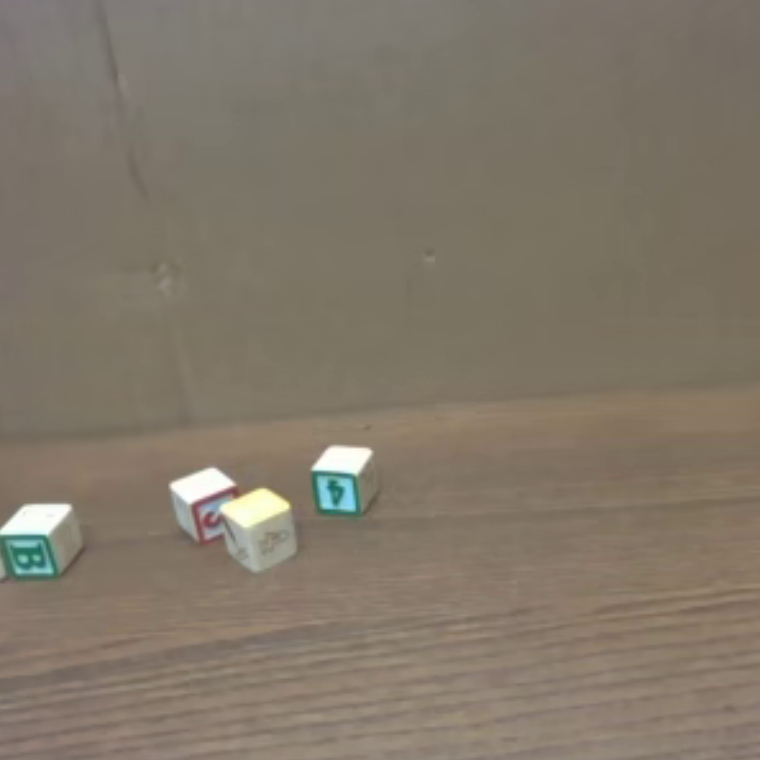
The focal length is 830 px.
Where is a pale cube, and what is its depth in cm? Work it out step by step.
Position in the image: (262, 536)
Edges: (243, 496), (275, 561)
Size in the image = √((275 - 243)² + (561 - 496)²) = 72 px
Physical size ≈ 3.9 cm
Distance = focal length × physical size / size in the image = 830 × 3.9 / 72 = 45.0 cm
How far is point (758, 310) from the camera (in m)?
0.615
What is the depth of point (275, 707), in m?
0.361
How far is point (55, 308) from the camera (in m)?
0.600
